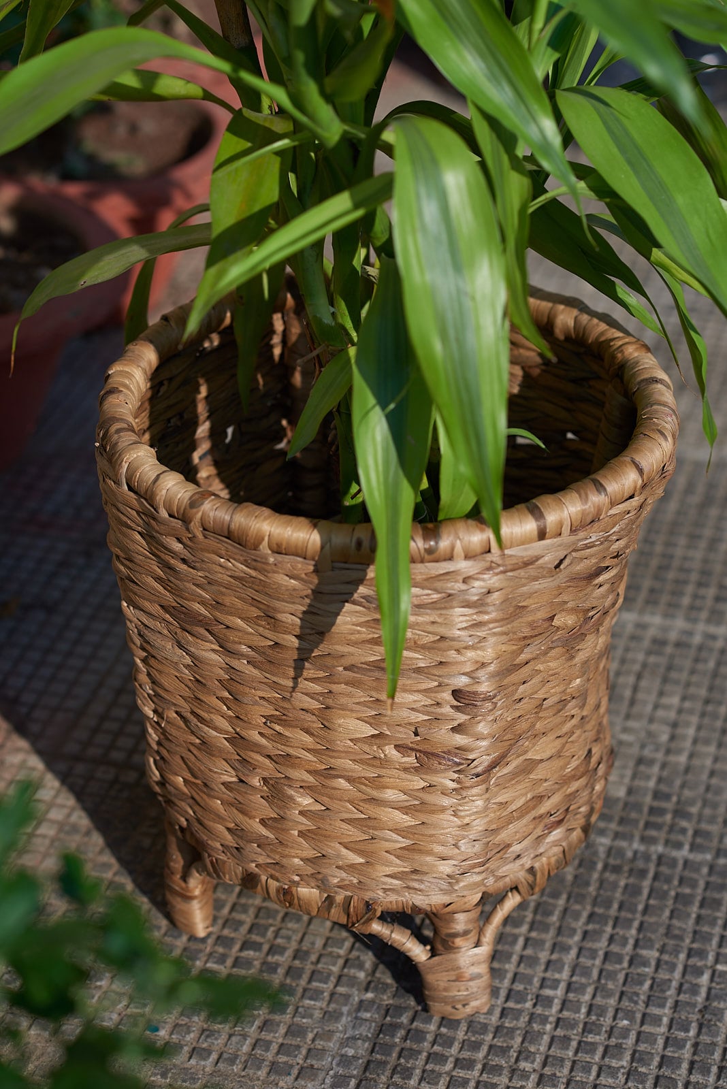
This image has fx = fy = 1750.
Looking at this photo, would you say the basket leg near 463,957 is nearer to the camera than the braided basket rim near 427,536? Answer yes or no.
no
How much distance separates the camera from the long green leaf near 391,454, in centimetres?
approximately 75.6 cm
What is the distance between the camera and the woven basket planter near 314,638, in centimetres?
approximately 83.0 cm
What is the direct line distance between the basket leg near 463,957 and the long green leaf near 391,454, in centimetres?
approximately 34.3 cm
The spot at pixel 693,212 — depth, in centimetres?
approximately 78.1 cm
